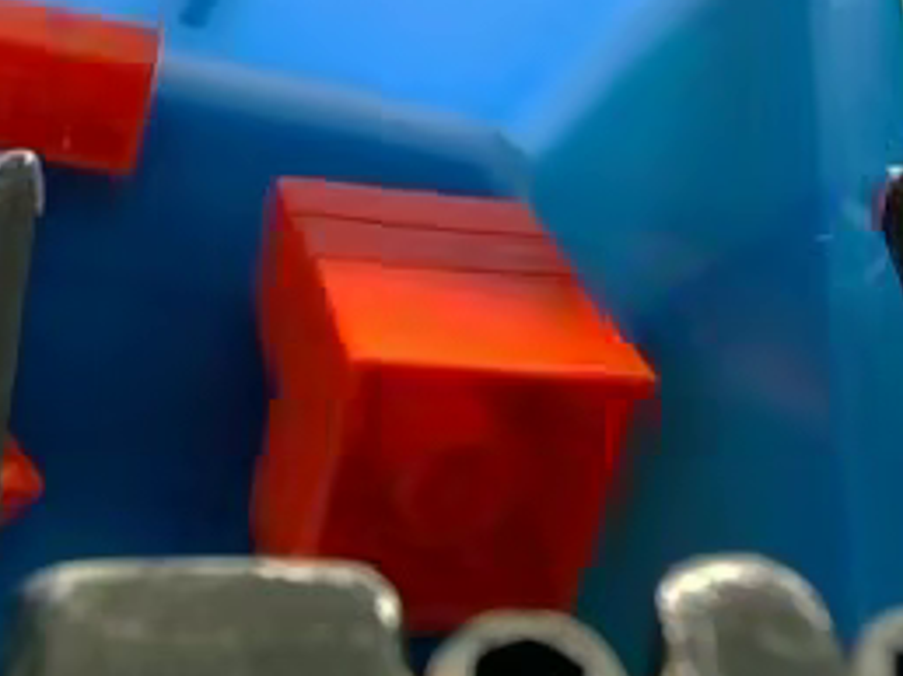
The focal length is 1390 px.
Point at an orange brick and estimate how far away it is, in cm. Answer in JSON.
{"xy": [432, 387], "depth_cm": 13.2}
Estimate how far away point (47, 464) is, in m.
0.15
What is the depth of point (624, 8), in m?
0.17
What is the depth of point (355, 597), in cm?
5.5
